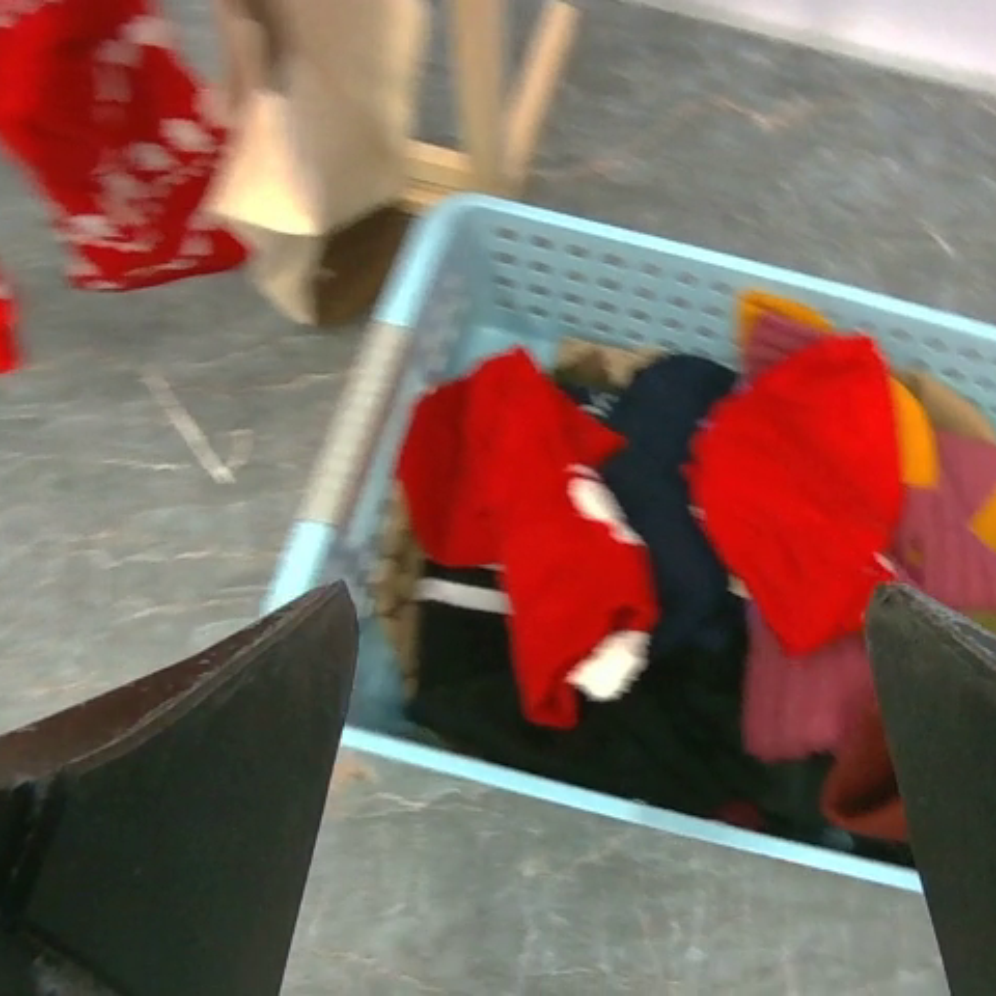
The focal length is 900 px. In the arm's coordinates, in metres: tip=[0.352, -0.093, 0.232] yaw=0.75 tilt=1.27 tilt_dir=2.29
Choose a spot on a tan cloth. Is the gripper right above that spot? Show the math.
Tan cloth: at (322, 52)
Going straight down, the gripper lands at: (561, 727)
Offset right in the image ≈ -0.090 m
Offset up in the image ≈ 0.210 m
Image right, in the arm's axes = (cos(yaw), sin(yaw)) = (cos(0.75), sin(0.75)) = (0.732, 0.682)
Image up, in the arm's axes = (-sin(yaw), cos(yaw)) = (-0.682, 0.732)
Move = offset right · image right + offset up · image up = -0.090 · (0.732, 0.682) + 0.210 · (-0.682, 0.732) = (-0.209, 0.092) m
Goal = tip + move = (0.352, -0.093) + (-0.209, 0.092) = (0.143, -0.001) m
Length of the move = √((-0.209)² + 0.092²) = 0.228 m
Lined up (within 0.02 m)? 0.228 ≥ 0.02, so no
